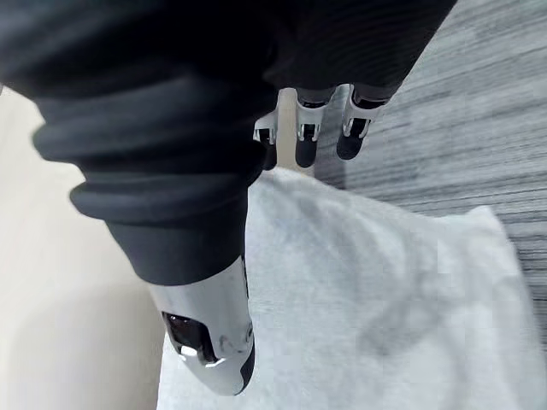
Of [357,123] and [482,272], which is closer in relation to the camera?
[357,123]

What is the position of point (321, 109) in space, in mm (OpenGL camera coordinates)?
(34, 66, -160)

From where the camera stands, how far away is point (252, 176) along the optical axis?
6.2 cm

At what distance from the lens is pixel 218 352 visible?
0.080 metres

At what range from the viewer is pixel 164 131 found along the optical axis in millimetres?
46

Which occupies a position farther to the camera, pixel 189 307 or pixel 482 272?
pixel 482 272

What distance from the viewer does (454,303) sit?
0.985 ft

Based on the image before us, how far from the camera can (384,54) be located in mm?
71

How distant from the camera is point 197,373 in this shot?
0.282 feet

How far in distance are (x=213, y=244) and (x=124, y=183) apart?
2.3cm

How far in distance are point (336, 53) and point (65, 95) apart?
0.062m

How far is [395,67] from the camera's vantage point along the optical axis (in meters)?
0.080

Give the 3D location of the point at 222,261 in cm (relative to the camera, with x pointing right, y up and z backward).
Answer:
(-1.2, -1.2, -6.7)

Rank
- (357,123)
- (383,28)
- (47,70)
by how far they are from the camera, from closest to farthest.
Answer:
(47,70) → (383,28) → (357,123)

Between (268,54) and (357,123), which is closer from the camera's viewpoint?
(268,54)

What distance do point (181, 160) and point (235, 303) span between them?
4.6cm

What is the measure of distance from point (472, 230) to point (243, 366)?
35.4cm

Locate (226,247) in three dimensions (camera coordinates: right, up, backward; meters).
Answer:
(-0.010, -0.008, -0.066)

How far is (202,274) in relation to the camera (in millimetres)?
66

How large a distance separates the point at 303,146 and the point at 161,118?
15.4 centimetres

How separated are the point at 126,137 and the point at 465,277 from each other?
37.9 centimetres

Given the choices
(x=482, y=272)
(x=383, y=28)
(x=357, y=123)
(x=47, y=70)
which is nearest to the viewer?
(x=47, y=70)

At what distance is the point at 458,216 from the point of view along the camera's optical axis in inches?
13.10
